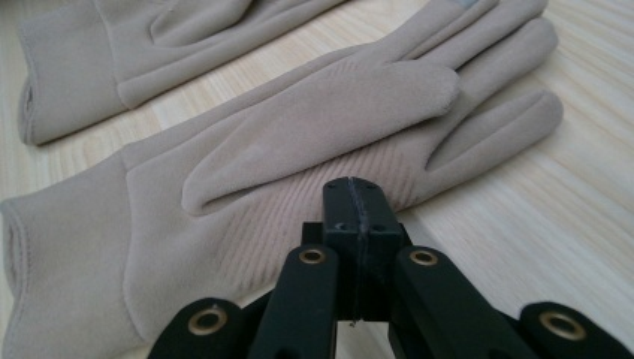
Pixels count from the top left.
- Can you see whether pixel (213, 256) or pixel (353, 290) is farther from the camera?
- Pixel (213, 256).
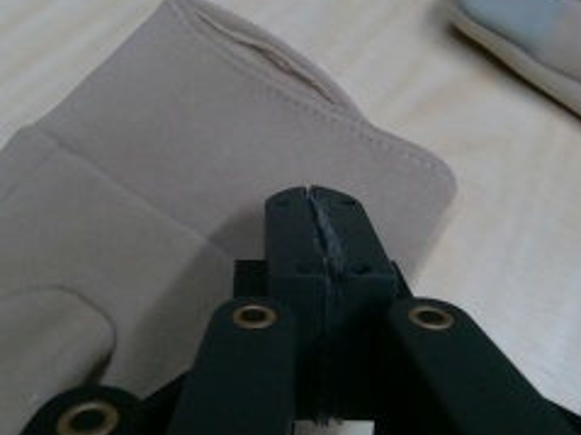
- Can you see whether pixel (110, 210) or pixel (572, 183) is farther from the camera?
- Pixel (572, 183).
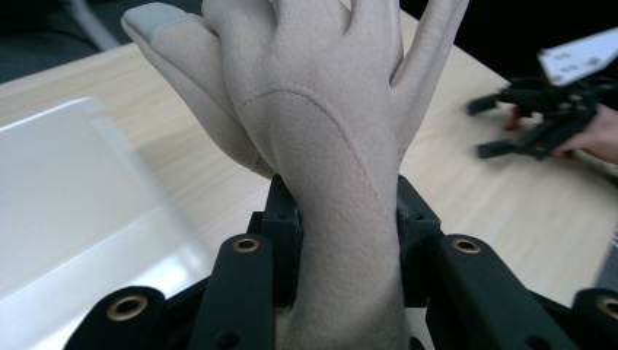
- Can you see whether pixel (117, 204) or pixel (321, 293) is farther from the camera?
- Pixel (117, 204).
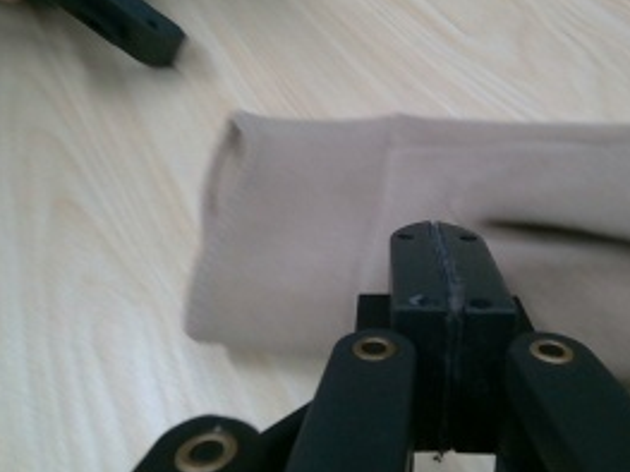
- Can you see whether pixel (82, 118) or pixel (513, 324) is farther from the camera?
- Pixel (82, 118).
